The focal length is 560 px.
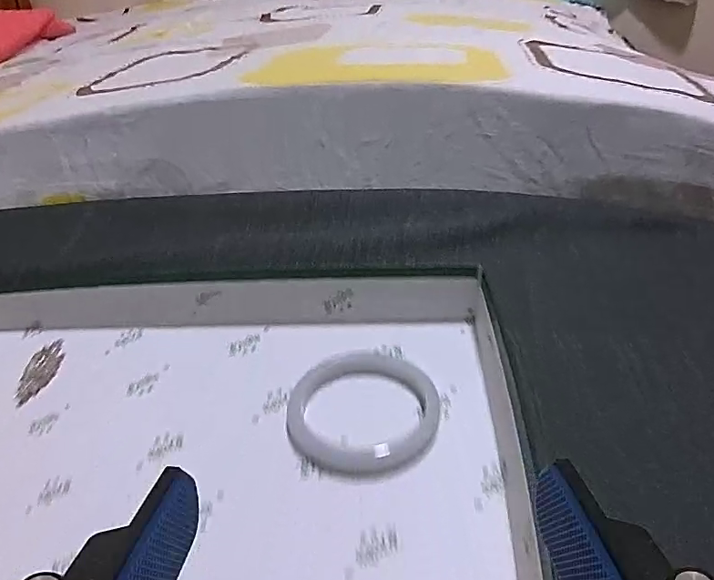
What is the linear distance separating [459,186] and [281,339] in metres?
0.243

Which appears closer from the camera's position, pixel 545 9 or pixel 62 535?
pixel 62 535

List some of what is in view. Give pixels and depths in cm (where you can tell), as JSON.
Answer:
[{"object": "small glittery brooch-like ornament", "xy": [40, 371], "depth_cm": 28.5}, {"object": "pale white bangle", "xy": [363, 414]}, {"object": "shallow white tray", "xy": [507, 360], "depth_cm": 23.4}]

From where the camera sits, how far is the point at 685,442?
0.746 ft

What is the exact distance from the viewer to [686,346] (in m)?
0.288

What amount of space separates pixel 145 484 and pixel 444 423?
5.38 inches

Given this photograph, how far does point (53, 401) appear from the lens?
0.871 ft

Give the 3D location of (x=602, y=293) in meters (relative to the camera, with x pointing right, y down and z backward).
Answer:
(0.158, 0.001, -0.336)

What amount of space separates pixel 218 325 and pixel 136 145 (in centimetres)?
29.2

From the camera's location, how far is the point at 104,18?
1582 mm

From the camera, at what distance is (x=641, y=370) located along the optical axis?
0.272 metres

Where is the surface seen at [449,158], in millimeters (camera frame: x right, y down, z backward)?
(78, -112, -461)

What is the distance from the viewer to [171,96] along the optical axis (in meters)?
0.503

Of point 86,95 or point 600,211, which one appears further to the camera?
point 86,95

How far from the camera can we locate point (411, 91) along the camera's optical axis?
451 millimetres

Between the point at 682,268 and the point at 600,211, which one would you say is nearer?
the point at 682,268

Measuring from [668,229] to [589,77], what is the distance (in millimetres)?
184

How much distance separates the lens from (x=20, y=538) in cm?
19.5
